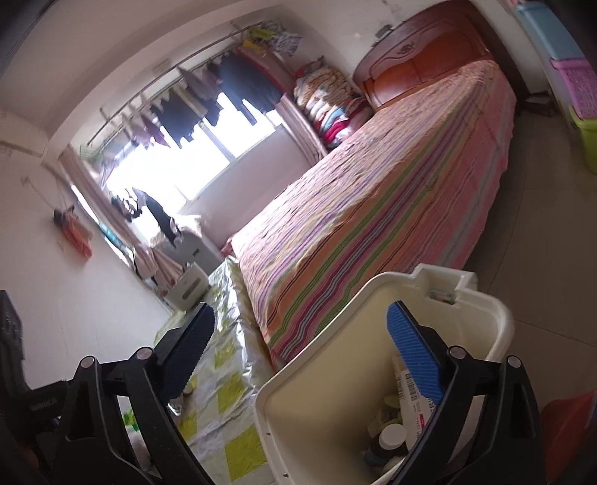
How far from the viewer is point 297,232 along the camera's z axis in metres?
0.575

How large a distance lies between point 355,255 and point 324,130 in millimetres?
2601

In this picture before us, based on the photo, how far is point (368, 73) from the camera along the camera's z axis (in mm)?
1831

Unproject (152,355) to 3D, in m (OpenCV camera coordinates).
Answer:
(-0.053, 0.040, 0.063)

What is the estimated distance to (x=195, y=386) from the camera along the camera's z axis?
1.066 feet

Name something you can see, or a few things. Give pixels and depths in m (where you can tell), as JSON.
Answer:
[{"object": "cream bin", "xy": [316, 373], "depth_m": 0.221}, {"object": "striped bed", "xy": [373, 209], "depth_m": 0.452}, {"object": "white-capped bottle", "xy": [392, 434]}, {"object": "barcode", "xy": [412, 395], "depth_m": 0.177}]

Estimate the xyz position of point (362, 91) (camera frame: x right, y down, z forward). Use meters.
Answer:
(0.695, -1.719, 2.096)

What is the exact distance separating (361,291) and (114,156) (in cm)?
282.3

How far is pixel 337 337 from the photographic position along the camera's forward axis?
0.230 metres

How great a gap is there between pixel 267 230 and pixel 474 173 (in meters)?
0.789

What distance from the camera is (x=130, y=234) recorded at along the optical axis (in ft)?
5.220

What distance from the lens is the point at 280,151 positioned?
288.7cm

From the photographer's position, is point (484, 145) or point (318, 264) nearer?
point (318, 264)

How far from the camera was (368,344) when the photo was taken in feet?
0.768

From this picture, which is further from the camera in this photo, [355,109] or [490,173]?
[355,109]

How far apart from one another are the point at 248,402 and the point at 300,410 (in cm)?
6.2

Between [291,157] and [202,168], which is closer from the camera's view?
[202,168]

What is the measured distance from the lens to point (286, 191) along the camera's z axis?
1588mm
